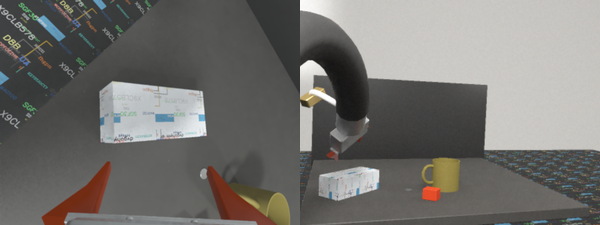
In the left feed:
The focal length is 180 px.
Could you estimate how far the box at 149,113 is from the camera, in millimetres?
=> ~243 mm
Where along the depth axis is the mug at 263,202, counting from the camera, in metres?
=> ~0.319 m
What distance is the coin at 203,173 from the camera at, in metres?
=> ~0.359 m
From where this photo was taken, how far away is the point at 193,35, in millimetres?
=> ~399 mm
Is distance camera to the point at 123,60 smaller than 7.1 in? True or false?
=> False
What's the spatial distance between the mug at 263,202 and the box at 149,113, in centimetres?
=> ~27.0 cm
